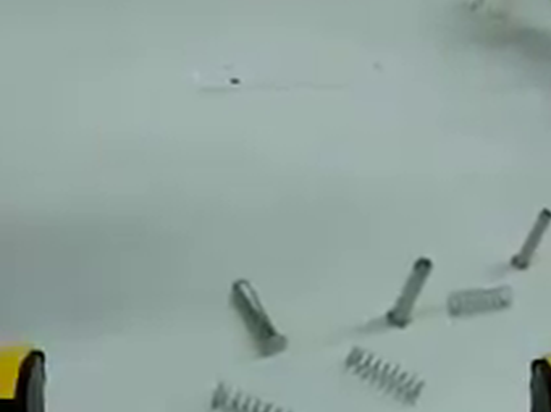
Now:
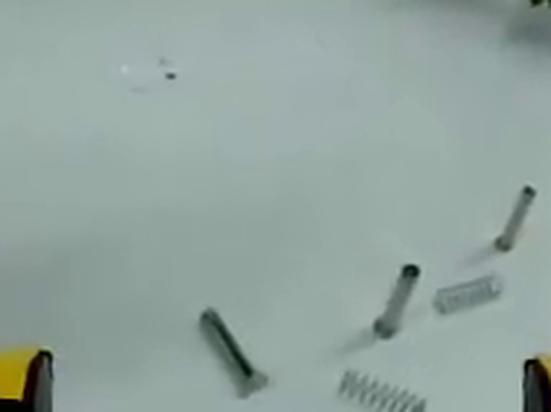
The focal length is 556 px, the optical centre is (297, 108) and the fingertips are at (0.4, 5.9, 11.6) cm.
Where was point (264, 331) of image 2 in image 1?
[288, 305]
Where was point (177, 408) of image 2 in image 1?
[195, 357]
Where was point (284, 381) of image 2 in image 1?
[297, 348]
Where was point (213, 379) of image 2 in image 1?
[235, 337]
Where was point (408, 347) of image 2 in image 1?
[417, 337]
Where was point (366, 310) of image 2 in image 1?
[382, 300]
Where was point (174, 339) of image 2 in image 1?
[203, 302]
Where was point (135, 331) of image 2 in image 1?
[170, 291]
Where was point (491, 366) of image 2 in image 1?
[493, 364]
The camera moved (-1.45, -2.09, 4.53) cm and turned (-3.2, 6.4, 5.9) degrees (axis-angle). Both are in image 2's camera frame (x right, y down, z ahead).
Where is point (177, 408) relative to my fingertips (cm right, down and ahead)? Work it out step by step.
Match in image 1: (195, 357)
Lens distortion: too large to triangulate
Depth by eye ≈ 26.9 cm
Right of the camera ≈ -6.6 cm
Down from the camera ≈ 16.4 cm
Offset = (right, down, depth) - fingertips = (-6.6, 16.4, 26.9) - (0.4, 5.9, 11.6) = (-7.0, 10.5, 15.3) cm
Would closing now pinch that exact spot? no
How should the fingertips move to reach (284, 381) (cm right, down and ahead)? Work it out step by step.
Match in image 1: (297, 348)
Lens distortion: too large to triangulate
Depth by eye ≈ 29.4 cm
Right of the camera ≈ -0.7 cm
Down from the camera ≈ 15.8 cm
Offset = (right, down, depth) - fingertips = (-0.7, 15.8, 29.4) - (0.4, 5.9, 11.6) = (-1.1, 9.9, 17.8) cm
Would closing now pinch that exact spot? no
